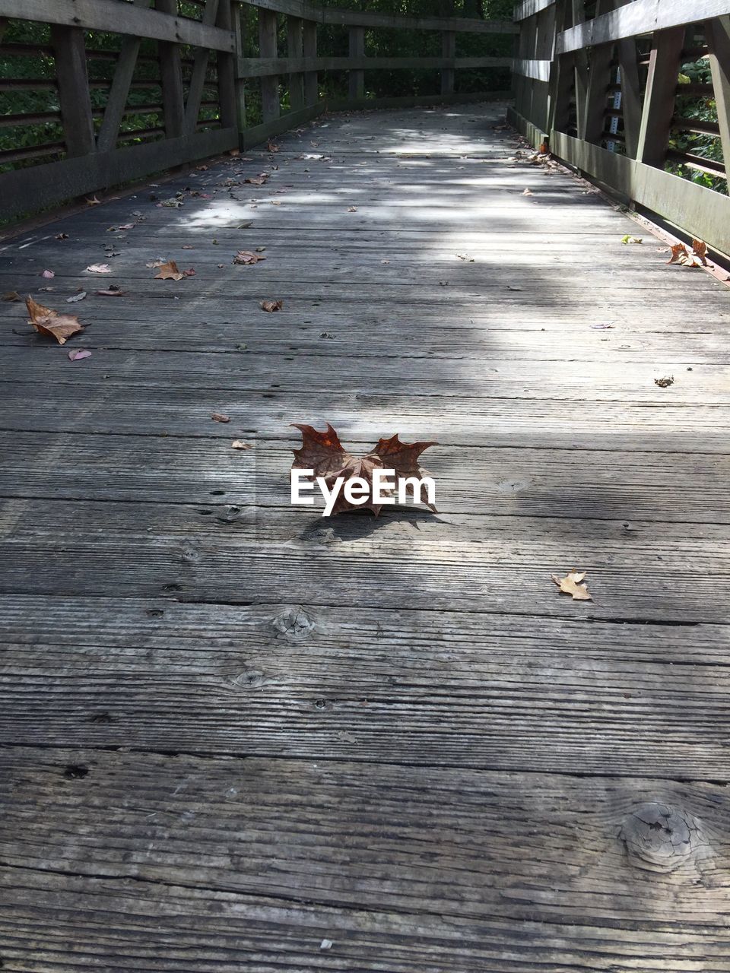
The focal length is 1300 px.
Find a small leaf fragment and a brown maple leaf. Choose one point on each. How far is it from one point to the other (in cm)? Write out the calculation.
Small leaf fragment: at (52, 321), depth ≈ 166.6 cm
Brown maple leaf: at (355, 466), depth ≈ 126.0 cm
Difference across the image ≈ 43.8 cm
Depth difference = 166.6 − 126.0 = 40.6 cm
Total distance = √(difference across the image² + depth difference²) = √(43.8² + 40.6²) = 59.7 cm
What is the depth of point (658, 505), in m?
1.23
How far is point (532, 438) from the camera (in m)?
1.36
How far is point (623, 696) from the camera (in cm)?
101.2
